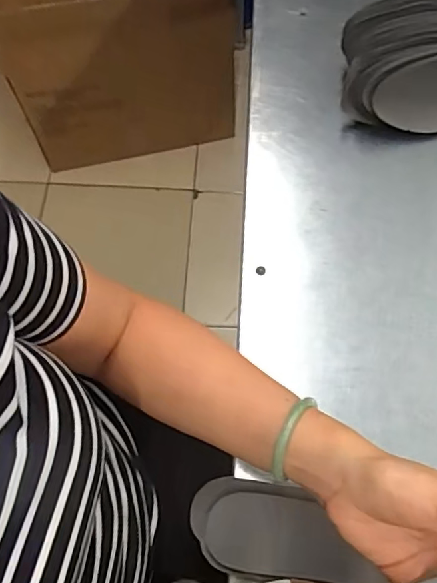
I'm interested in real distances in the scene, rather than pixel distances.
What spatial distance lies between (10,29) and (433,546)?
1.21m

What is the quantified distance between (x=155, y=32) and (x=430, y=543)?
3.812ft

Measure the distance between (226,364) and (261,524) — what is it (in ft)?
0.43

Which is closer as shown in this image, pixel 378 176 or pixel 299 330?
pixel 299 330

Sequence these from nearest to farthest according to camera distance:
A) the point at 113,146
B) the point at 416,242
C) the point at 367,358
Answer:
1. the point at 367,358
2. the point at 416,242
3. the point at 113,146

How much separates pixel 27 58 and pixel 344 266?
38.66 inches

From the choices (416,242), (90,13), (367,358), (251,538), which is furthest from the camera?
(90,13)

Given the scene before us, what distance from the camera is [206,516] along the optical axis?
1.348 feet

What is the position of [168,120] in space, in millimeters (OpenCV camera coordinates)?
(-130, -450, 1394)

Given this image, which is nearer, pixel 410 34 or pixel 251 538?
pixel 251 538

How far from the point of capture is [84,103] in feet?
4.15

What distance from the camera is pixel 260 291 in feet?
1.66

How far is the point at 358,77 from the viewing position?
53.7 cm

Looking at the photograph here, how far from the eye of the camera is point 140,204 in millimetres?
1467

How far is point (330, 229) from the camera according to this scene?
526 millimetres

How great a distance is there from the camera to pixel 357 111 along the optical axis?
55.6 centimetres

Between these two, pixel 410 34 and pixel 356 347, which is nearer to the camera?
pixel 356 347

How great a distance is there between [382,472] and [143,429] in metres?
0.34

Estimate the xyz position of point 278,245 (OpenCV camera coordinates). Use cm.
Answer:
(6.1, -4.6, 51.7)

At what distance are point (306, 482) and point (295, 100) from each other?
0.44m

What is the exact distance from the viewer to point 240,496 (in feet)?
1.35

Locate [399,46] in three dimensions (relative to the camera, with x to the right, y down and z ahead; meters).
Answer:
(0.187, -0.251, 0.525)

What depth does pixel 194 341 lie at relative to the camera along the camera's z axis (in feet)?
1.27
